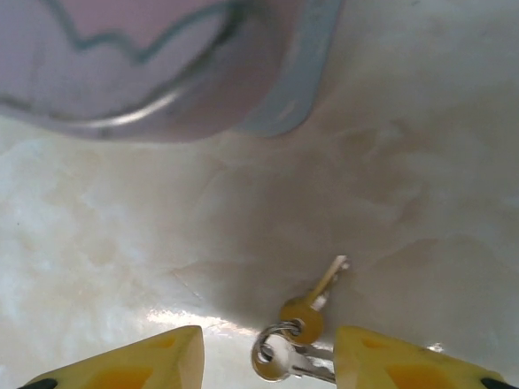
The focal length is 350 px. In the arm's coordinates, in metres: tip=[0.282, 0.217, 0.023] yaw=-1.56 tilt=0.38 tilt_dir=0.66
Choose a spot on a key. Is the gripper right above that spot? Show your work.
Key: pixel (303, 309)
Spot straight below the gripper: (278, 322)
Offset right in the image ≈ 0.007 m
Offset up in the image ≈ 0.005 m
Image right, in the arm's axes = (cos(yaw), sin(yaw)) = (cos(-1.56), sin(-1.56)) = (0.011, -1.000)
Image up, in the arm's axes = (-sin(yaw), cos(yaw)) = (1.000, 0.011)
Move = offset right × image right + offset up × image up = 0.007 × (0.011, -1.000) + 0.005 × (1.000, 0.011) = (0.005, -0.007) m
New position = tip + move = (0.282, 0.217) + (0.005, -0.007) = (0.287, 0.210) m
Distance to move = √(0.005² + (-0.007)²) = 0.009 m
Lined up (within 0.02 m)? 0.009 < 0.02, so yes
